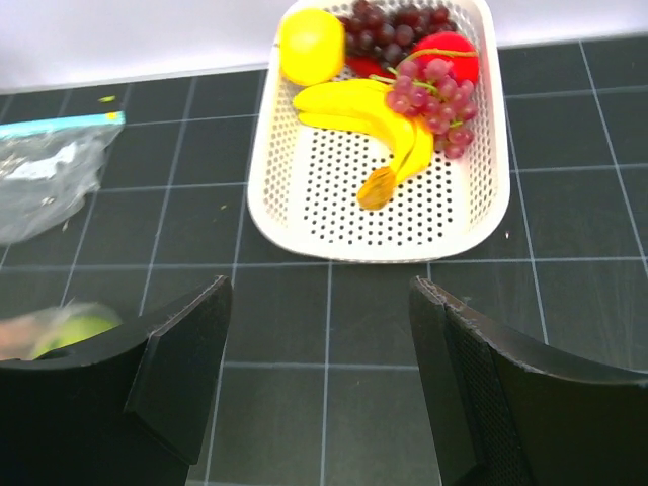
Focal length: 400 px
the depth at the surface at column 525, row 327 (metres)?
Estimated at 0.378 m.
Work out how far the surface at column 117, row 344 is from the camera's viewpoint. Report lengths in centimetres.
Approximately 8.2 cm.
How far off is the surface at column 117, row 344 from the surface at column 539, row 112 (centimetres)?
The distance is about 52.4 cm.
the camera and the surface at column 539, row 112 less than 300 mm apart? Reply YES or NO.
NO
